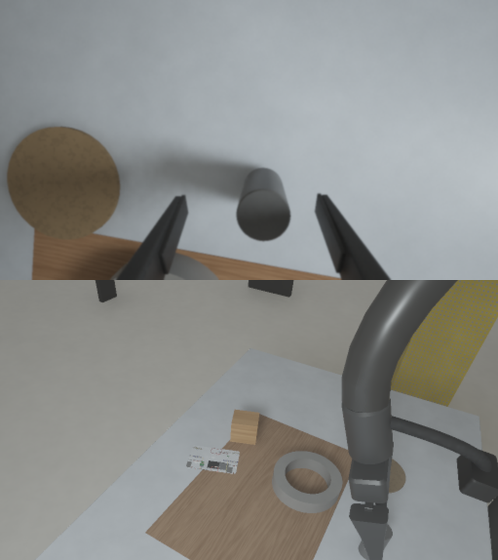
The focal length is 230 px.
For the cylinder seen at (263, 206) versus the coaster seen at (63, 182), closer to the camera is the cylinder.
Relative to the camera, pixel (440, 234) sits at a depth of 17.9 centimetres.
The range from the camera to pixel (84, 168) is 18.6 centimetres.
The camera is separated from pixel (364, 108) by 17.3 centimetres.
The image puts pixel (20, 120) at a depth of 19.0 centimetres.
